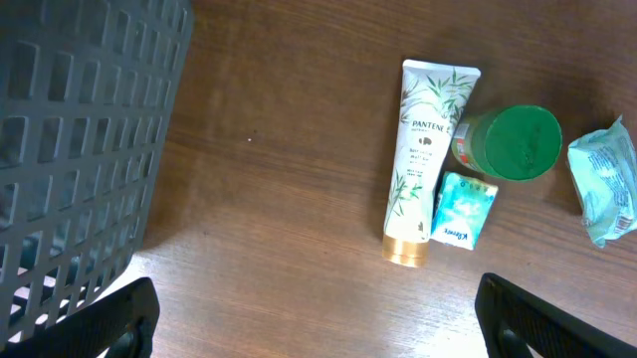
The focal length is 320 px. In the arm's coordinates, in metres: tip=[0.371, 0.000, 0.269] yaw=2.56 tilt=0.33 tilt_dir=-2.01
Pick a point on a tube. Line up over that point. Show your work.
Tube: pixel (439, 85)
Going straight down, the gripper lands at: (329, 177)
Error right in the picture ≈ 0.109 m
Error up in the picture ≈ 0.099 m
Picture right, in the arm's axes = (cos(yaw), sin(yaw)) = (cos(2.56), sin(2.56)) = (-0.836, 0.549)
Picture up, in the arm's axes = (-sin(yaw), cos(yaw)) = (-0.549, -0.836)
Move = error right · picture right + error up · picture up = 0.109 · (-0.836, 0.549) + 0.099 · (-0.549, -0.836) = (-0.145, -0.023) m
New position = tip + move = (0.371, 0.000) + (-0.145, -0.023) = (0.226, -0.023) m
Length of the move = √((-0.145)² + (-0.023)²) = 0.147 m
Already lined up (within 0.02 m)? 0.147 ≥ 0.02, so no
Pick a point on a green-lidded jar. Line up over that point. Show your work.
Green-lidded jar: pixel (508, 139)
Going straight down, the gripper lands at: (329, 177)
Error right in the picture ≈ 0.153 m
Error up in the picture ≈ 0.046 m
Picture right, in the arm's axes = (cos(yaw), sin(yaw)) = (cos(2.56), sin(2.56)) = (-0.836, 0.549)
Picture up, in the arm's axes = (-sin(yaw), cos(yaw)) = (-0.549, -0.836)
Move = error right · picture right + error up · picture up = 0.153 · (-0.836, 0.549) + 0.046 · (-0.549, -0.836) = (-0.153, 0.046) m
New position = tip + move = (0.371, 0.000) + (-0.153, 0.046) = (0.218, 0.046) m
Length of the move = √((-0.153)² + 0.046²) = 0.160 m
Already lined up (within 0.02 m)? 0.160 ≥ 0.02, so no
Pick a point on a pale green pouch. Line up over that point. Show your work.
Pale green pouch: pixel (602, 162)
Going straight down, the gripper lands at: (329, 177)
Error right in the picture ≈ 0.276 m
Error up in the picture ≈ 0.025 m
Picture right, in the arm's axes = (cos(yaw), sin(yaw)) = (cos(2.56), sin(2.56)) = (-0.836, 0.549)
Picture up, in the arm's axes = (-sin(yaw), cos(yaw)) = (-0.549, -0.836)
Move = error right · picture right + error up · picture up = 0.276 · (-0.836, 0.549) + 0.025 · (-0.549, -0.836) = (-0.244, 0.131) m
New position = tip + move = (0.371, 0.000) + (-0.244, 0.131) = (0.127, 0.131) m
Length of the move = √((-0.244)² + 0.131²) = 0.277 m
Already lined up (within 0.02 m)? 0.277 ≥ 0.02, so no
